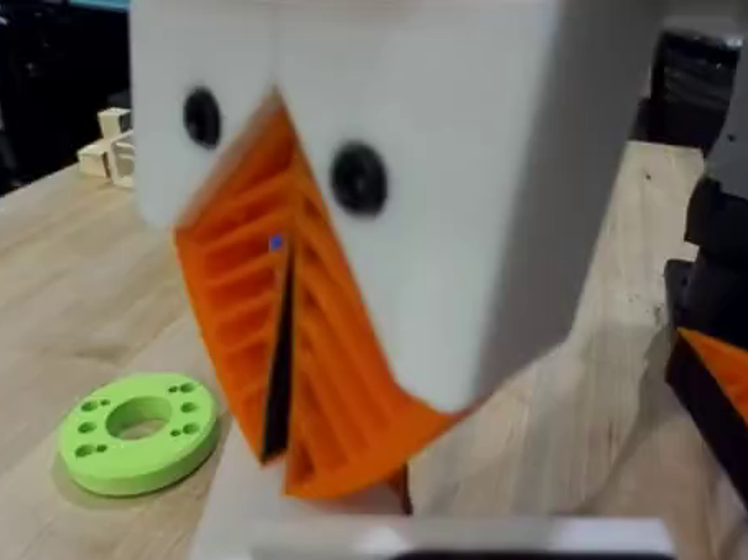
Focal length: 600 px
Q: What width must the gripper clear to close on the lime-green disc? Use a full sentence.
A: To grasp the lime-green disc, the gripper must open about 89 mm.
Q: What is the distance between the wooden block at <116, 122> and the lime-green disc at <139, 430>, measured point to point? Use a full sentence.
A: The real-world distance between the wooden block at <116, 122> and the lime-green disc at <139, 430> is approximately 496 mm.
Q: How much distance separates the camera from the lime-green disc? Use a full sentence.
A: The lime-green disc lies at roughly 375 mm from the camera.
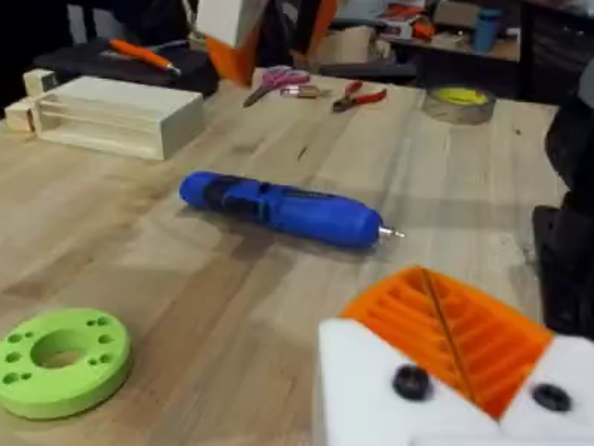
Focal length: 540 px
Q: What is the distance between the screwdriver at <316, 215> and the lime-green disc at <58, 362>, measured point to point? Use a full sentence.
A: The real-world distance between the screwdriver at <316, 215> and the lime-green disc at <58, 362> is approximately 242 mm.
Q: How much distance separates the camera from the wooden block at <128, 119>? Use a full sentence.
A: The wooden block at <128, 119> lies at roughly 649 mm from the camera.
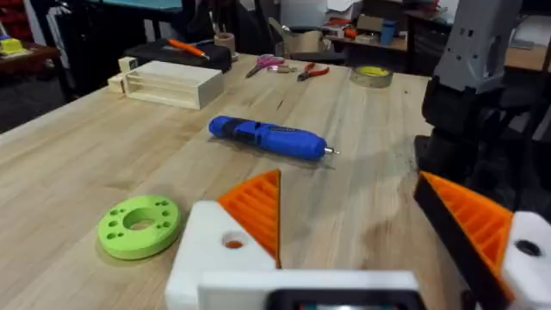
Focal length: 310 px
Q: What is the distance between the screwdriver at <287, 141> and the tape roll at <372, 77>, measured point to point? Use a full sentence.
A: The real-world distance between the screwdriver at <287, 141> and the tape roll at <372, 77> is approximately 418 mm.
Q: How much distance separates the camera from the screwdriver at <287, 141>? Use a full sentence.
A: The screwdriver at <287, 141> lies at roughly 490 mm from the camera.
